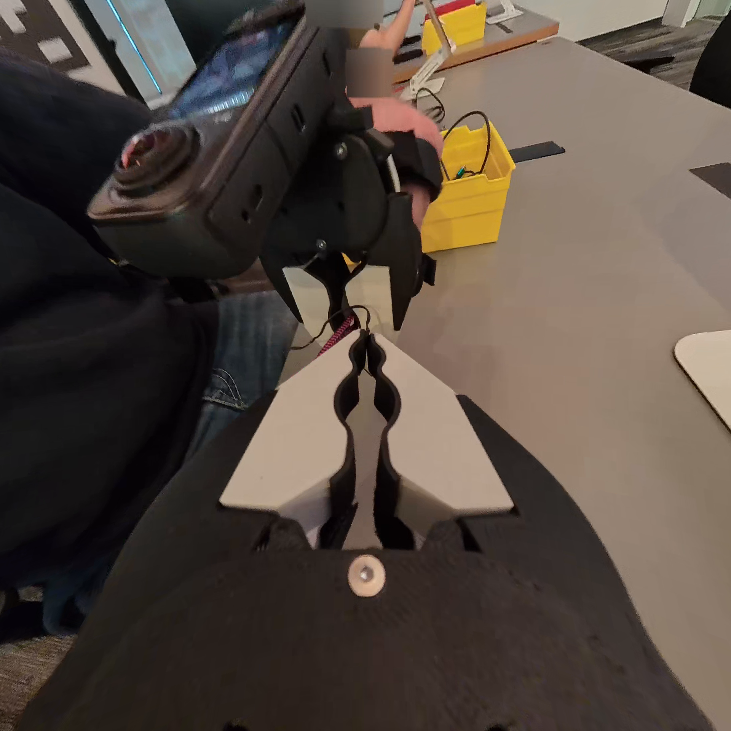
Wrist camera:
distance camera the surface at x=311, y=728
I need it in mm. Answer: ~36 millimeters
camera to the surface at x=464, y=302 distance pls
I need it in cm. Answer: ~39.4 centimeters
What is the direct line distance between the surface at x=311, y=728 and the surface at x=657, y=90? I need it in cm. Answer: ~113.8 centimeters
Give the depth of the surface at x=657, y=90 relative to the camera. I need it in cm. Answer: ~68.7 centimeters
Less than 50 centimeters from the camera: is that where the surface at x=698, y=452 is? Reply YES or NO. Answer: YES
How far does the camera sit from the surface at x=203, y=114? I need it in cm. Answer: ~8.5 centimeters
